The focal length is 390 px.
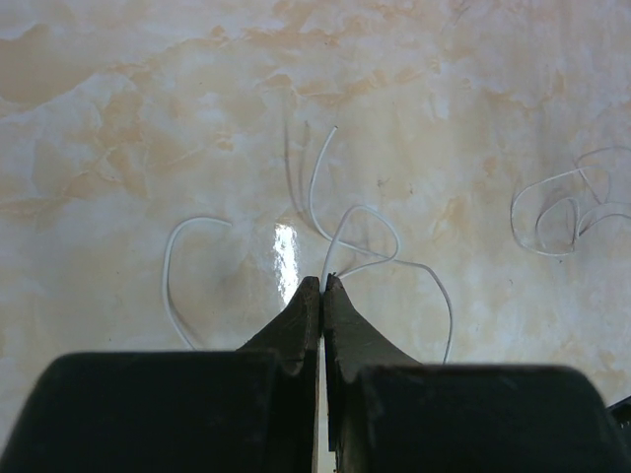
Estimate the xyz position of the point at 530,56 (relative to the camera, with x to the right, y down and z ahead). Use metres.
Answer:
(0.161, -0.138, 0.291)

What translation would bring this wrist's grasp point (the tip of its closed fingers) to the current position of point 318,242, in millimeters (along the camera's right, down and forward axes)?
(-2, -16, 54)

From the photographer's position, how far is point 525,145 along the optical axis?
0.286m

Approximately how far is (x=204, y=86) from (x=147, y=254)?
0.266 ft

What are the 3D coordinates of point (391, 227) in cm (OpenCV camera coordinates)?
(4.2, -0.6, 22.6)

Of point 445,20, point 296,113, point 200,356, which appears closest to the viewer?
point 200,356

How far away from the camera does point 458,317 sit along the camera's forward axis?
0.250 m

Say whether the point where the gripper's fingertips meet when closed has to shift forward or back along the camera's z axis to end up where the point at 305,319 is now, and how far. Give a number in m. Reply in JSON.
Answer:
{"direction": "back", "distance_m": 0.050}

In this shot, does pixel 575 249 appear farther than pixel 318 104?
Yes

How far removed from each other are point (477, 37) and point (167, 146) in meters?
0.223

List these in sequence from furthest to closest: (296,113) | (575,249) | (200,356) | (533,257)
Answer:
(575,249) → (533,257) → (296,113) → (200,356)

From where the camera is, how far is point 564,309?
1.000 feet

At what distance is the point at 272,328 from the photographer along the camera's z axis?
93 mm

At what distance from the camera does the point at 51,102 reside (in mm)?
149

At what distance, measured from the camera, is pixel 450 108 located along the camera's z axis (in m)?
0.250

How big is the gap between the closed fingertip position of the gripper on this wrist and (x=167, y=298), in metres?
0.071

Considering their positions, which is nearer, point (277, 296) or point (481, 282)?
point (277, 296)

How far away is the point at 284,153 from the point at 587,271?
28.2cm

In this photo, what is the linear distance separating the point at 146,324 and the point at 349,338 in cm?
11.2

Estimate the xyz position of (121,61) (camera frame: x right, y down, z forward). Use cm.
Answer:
(-8.4, -7.4, 16.1)

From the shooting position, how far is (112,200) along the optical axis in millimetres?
159

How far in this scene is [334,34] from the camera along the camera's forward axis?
21.0 cm

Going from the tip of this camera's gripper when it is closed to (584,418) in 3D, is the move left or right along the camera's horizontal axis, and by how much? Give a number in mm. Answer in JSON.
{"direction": "right", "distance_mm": 20}

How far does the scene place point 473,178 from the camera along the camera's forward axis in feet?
0.849

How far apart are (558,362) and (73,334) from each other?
12.89 inches

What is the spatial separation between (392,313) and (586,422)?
0.198 meters
